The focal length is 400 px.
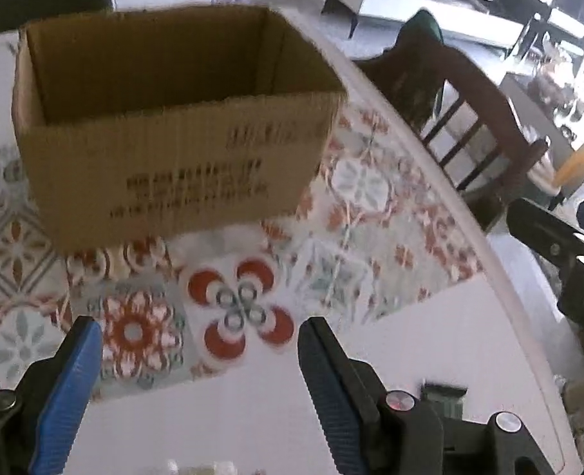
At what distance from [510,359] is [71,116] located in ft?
1.696

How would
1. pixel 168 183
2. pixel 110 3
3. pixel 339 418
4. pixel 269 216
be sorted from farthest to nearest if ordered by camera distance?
pixel 110 3, pixel 269 216, pixel 168 183, pixel 339 418

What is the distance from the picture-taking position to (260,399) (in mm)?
284

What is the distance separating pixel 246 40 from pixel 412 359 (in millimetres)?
334

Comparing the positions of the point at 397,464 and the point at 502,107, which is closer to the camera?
the point at 397,464

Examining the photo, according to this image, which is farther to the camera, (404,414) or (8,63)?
(8,63)

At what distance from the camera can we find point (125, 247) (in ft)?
1.044

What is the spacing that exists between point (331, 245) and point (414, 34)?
0.514 m

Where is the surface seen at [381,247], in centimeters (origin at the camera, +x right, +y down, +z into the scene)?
(9.2, 1.1, 39.7)

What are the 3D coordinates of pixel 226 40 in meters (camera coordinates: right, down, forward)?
(-0.054, -0.187, 0.340)

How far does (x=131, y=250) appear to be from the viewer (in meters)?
0.319

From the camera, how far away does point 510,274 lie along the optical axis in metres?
1.501

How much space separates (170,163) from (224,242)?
0.114 m

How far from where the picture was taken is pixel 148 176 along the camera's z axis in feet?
0.830

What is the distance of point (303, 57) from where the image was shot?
1.027 feet

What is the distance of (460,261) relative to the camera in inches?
16.54

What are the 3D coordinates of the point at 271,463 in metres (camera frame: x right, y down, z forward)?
(-0.007, 0.166, 0.259)

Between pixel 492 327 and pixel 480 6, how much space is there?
3157 mm

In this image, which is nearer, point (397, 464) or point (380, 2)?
point (397, 464)

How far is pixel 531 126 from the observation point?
64.09 inches

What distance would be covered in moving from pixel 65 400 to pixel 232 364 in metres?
0.224

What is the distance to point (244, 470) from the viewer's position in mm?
251

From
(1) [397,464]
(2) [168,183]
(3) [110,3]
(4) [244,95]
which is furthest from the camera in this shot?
(3) [110,3]
